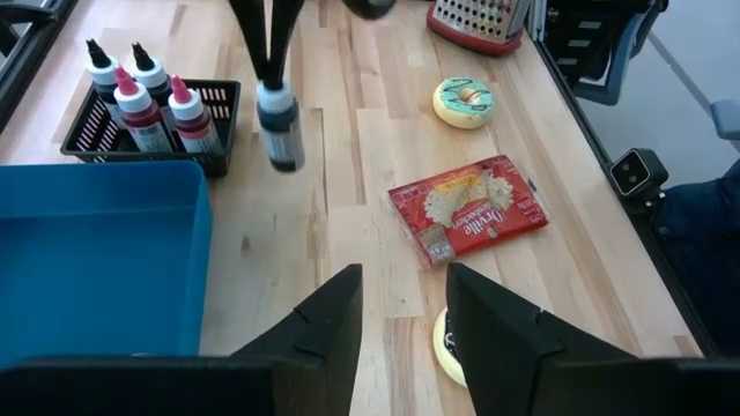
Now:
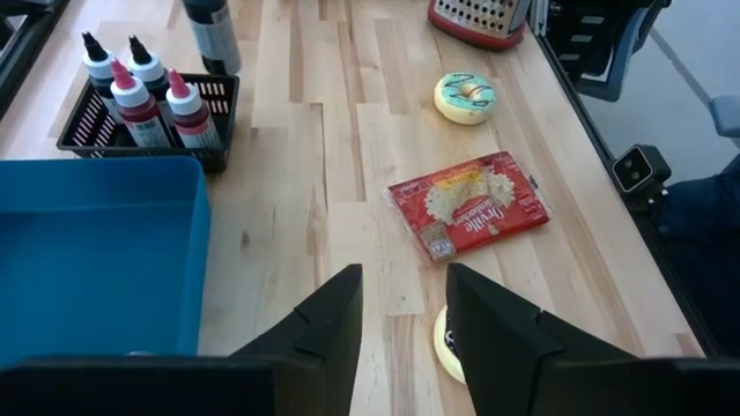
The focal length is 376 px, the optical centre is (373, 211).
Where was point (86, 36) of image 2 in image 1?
[90, 43]
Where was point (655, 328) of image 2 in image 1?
[653, 330]
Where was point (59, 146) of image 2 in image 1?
[63, 151]
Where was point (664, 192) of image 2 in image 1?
[661, 195]
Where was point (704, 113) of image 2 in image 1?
[704, 117]
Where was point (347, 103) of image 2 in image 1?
[347, 108]
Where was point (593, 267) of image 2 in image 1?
[592, 269]
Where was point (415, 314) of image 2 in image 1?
[415, 317]
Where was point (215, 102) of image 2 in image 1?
[217, 107]
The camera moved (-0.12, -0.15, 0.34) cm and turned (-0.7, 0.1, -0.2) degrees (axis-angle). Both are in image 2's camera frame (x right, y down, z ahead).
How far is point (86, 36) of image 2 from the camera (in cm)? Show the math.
Same point in image 1: (90, 43)
Lens distortion: small
With the camera's turn undone = (90, 43) rotated by (0.7, -0.1, 0.2) degrees = (88, 36)
Disparity in x = 88 − 86 = 2 px, too small to triangulate
Depth ≈ 33.2 cm
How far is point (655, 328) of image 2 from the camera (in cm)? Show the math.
Same point in image 1: (653, 330)
Lens distortion: small
With the camera's turn undone = (653, 330) rotated by (0.7, -0.1, 0.2) degrees = (651, 326)
Disparity in x = 651 − 655 = -4 px, too small to triangulate
Depth ≈ 37.1 cm
